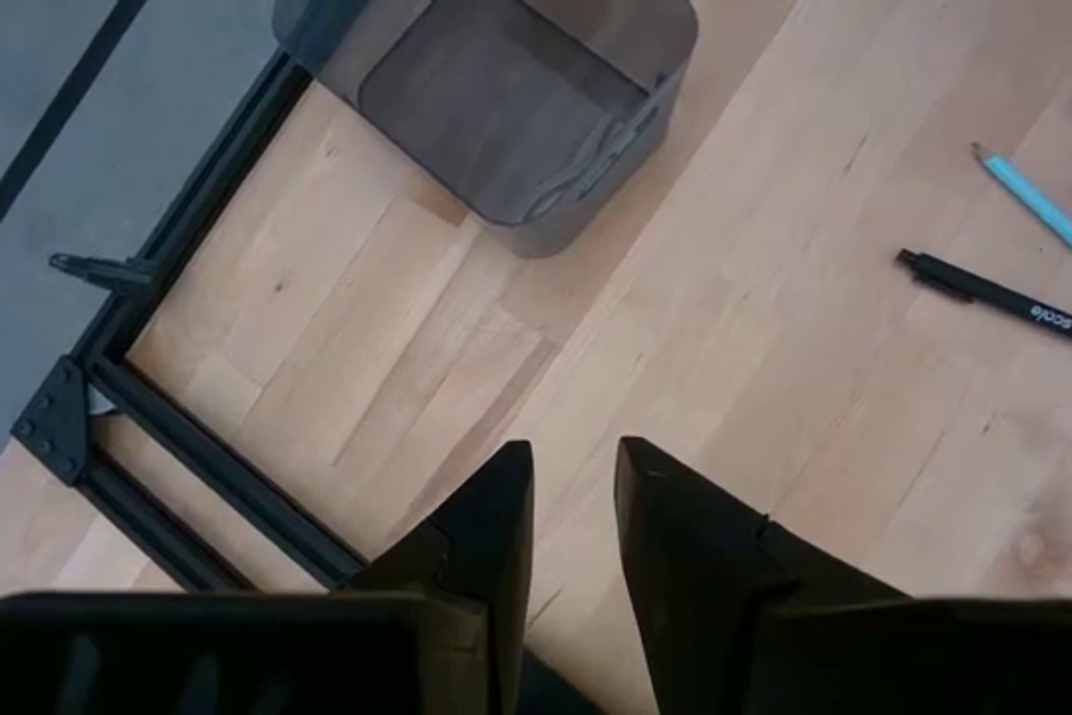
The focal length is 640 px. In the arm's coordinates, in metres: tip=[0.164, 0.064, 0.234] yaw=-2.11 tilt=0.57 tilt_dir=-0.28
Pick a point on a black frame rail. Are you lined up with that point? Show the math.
Black frame rail: pixel (50, 429)
Where the gripper would land: (603, 486)
Error right in the image ≈ -0.336 m
Error up in the image ≈ 0.034 m
Image right, in the arm's axes = (cos(yaw), sin(yaw)) = (cos(-2.11), sin(-2.11)) = (-0.513, -0.858)
Image up, in the arm's axes = (-sin(yaw), cos(yaw)) = (0.858, -0.513)
Move = error right · image right + error up · image up = -0.336 · (-0.513, -0.858) + 0.034 · (0.858, -0.513) = (0.202, 0.271) m
Target = tip + move = (0.164, 0.064) + (0.202, 0.271) = (0.366, 0.335) m
Length of the move = √(0.202² + 0.271²) = 0.338 m
Lined up (within 0.02 m)? 0.338 ≥ 0.02, so no
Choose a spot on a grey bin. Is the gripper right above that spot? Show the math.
Grey bin: pixel (517, 90)
Where the gripper would land: (603, 486)
Error right in the image ≈ -0.043 m
Error up in the image ≈ 0.236 m
Image right, in the arm's axes = (cos(yaw), sin(yaw)) = (cos(-2.11), sin(-2.11)) = (-0.513, -0.858)
Image up, in the arm's axes = (-sin(yaw), cos(yaw)) = (0.858, -0.513)
Move = error right · image right + error up · image up = -0.043 · (-0.513, -0.858) + 0.236 · (0.858, -0.513) = (0.225, -0.084) m
Target = tip + move = (0.164, 0.064) + (0.225, -0.084) = (0.389, -0.020) m
Length of the move = √(0.225² + (-0.084)²) = 0.240 m
Lined up (within 0.02 m)? 0.240 ≥ 0.02, so no
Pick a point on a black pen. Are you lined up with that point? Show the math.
Black pen: pixel (936, 275)
Where the gripper would land: (603, 486)
Error right in the image ≈ 0.171 m
Error up in the image ≈ 0.104 m
Image right, in the arm's axes = (cos(yaw), sin(yaw)) = (cos(-2.11), sin(-2.11)) = (-0.513, -0.858)
Image up, in the arm's axes = (-sin(yaw), cos(yaw)) = (0.858, -0.513)
Move = error right · image right + error up · image up = 0.171 · (-0.513, -0.858) + 0.104 · (0.858, -0.513) = (0.002, -0.200) m
Target = tip + move = (0.164, 0.064) + (0.002, -0.200) = (0.166, -0.136) m
Length of the move = √(0.002² + (-0.200)²) = 0.200 m
Lined up (within 0.02 m)? 0.200 ≥ 0.02, so no
